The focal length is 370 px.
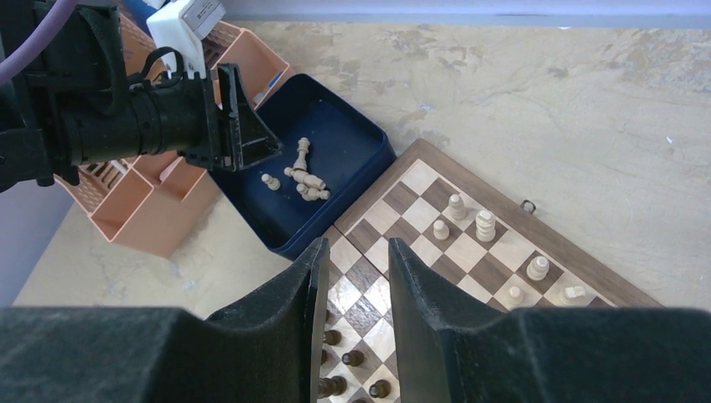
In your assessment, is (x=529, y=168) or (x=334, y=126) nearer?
(x=529, y=168)

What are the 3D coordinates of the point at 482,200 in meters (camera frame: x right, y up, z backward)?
(0.124, 0.007, -0.375)

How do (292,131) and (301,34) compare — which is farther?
(301,34)

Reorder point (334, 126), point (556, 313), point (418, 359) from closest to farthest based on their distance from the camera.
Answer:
point (556, 313)
point (418, 359)
point (334, 126)

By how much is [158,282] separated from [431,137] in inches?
16.47

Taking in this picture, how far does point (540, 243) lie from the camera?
13.45 inches

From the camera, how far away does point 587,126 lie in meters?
0.392

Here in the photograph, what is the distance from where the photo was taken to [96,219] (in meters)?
0.463

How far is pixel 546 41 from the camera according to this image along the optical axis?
1.466ft

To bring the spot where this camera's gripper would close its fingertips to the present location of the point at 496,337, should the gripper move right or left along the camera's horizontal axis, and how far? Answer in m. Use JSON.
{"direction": "right", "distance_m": 0.016}

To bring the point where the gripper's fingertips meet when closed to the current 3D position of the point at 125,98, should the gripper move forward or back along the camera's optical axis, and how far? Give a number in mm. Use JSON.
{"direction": "forward", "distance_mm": 125}

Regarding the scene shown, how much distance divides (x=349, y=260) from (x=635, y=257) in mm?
275

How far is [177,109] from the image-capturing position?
314mm

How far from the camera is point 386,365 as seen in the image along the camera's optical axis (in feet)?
1.131

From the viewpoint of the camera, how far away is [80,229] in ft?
1.963

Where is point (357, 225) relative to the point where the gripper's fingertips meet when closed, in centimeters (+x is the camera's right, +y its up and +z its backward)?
(-0.4, -0.5, -25.9)

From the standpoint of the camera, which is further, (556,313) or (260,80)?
(260,80)

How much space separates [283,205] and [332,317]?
0.559ft

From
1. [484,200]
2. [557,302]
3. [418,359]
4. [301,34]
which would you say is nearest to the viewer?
[418,359]

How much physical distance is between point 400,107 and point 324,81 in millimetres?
134

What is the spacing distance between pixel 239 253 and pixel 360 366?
0.223 metres

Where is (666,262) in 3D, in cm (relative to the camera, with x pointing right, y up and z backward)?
(27.5, -5.0, -32.5)

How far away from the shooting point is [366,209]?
0.412 m

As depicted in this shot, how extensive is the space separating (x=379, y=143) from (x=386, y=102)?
65mm

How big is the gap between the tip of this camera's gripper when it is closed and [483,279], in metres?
0.235

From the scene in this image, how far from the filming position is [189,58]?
317 millimetres

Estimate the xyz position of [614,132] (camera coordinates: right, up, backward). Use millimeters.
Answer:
(267, 79, -381)
